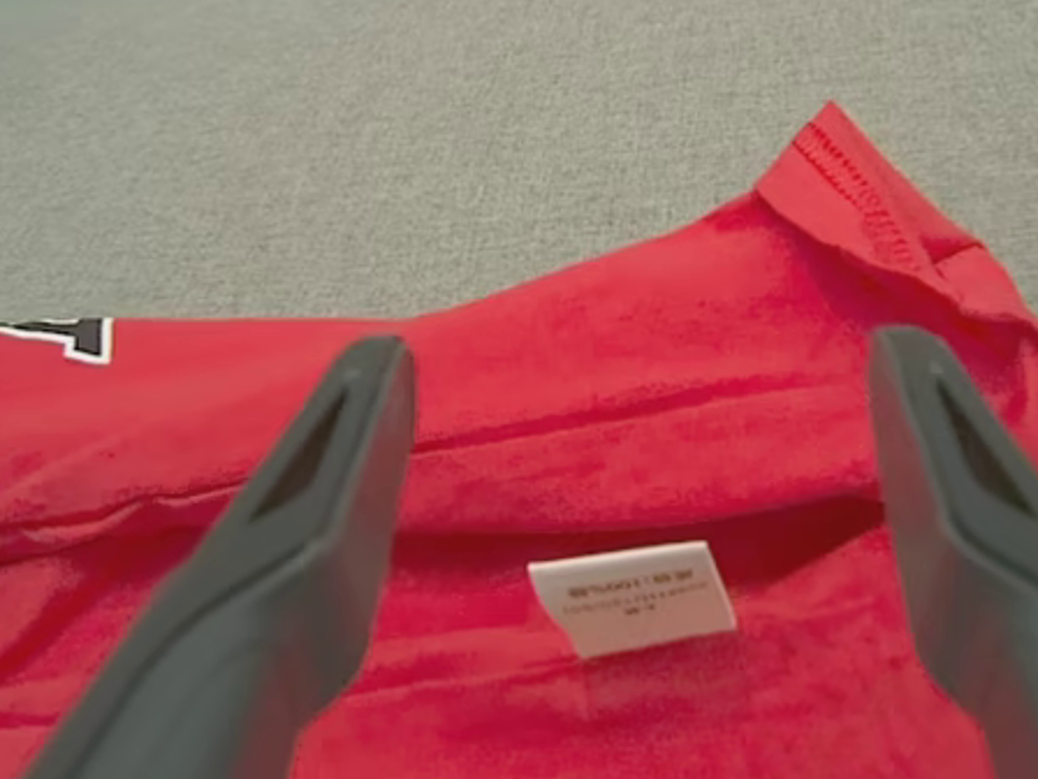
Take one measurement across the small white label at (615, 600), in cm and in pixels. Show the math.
Real size ≈ 2.6 cm
Opposite edges: (547, 614), (722, 579)
Size in the image = √((722 - 547)² + (614 - 579)²) = 178 px
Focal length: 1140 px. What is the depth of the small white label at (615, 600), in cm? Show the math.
Distance from the camera = focal length · real size / size in the image = 1140 · 2.6 / 178 = 16.7 cm
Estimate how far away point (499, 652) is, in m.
0.192
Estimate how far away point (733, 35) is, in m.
0.349
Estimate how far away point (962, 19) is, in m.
0.333
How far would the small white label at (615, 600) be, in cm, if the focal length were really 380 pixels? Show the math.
Distance from the camera = focal length · real size / size in the image = 380 · 2.6 / 178 = 5.6 cm
